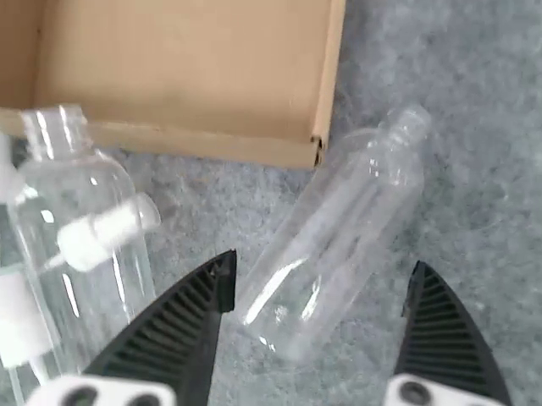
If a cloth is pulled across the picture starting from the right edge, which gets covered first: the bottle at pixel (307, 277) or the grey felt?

the grey felt

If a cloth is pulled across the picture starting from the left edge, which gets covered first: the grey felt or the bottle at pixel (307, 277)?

the bottle

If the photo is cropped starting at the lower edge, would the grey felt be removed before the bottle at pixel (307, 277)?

no

